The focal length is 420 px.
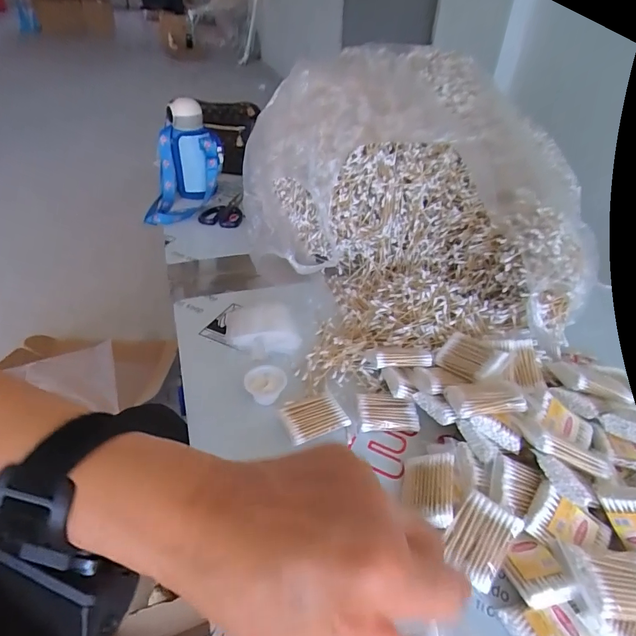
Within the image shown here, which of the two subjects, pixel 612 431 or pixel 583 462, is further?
pixel 612 431

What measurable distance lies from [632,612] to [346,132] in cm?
69.0

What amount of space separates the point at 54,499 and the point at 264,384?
0.375 meters

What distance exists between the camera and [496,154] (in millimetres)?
730

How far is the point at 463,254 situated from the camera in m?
0.717

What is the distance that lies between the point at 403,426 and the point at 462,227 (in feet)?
1.258

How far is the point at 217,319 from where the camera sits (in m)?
0.677

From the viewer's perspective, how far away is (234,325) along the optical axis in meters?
0.662

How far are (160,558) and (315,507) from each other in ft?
0.204

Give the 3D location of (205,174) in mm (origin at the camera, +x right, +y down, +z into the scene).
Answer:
(-259, -331, 976)

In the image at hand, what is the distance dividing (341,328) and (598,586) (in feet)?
1.374

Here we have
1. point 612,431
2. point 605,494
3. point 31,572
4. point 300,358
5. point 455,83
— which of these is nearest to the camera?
point 31,572

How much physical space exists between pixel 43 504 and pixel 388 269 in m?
0.653

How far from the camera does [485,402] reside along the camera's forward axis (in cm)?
46.9

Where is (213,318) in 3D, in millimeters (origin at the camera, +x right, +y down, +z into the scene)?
(-168, 1, 680)

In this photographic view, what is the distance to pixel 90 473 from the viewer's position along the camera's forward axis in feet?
0.582

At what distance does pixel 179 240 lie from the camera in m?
0.864

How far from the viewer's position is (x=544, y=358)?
0.582 m

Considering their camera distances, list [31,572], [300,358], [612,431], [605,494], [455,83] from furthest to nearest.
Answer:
[455,83] → [300,358] → [612,431] → [605,494] → [31,572]

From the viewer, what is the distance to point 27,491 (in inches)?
6.75

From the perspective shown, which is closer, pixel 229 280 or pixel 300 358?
pixel 300 358

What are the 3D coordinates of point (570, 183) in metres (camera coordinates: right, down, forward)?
(0.432, -0.231, 0.727)

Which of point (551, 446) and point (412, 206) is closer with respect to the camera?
point (551, 446)
